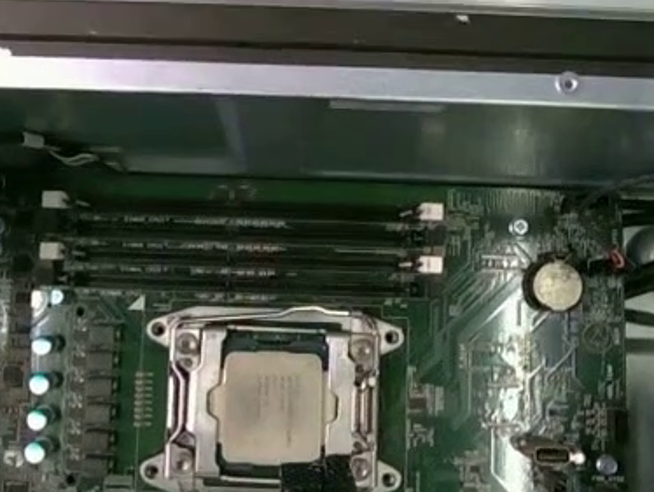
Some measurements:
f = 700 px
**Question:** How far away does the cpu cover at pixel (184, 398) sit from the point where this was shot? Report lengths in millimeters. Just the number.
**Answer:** 271

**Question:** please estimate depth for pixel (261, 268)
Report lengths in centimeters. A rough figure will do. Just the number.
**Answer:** 28

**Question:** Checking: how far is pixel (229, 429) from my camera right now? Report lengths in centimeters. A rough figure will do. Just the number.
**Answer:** 27

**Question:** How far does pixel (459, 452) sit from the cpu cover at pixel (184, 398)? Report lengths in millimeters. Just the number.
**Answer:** 111

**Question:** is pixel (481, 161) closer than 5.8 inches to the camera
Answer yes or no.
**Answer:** no

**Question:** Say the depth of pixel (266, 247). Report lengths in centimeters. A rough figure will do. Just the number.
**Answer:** 28

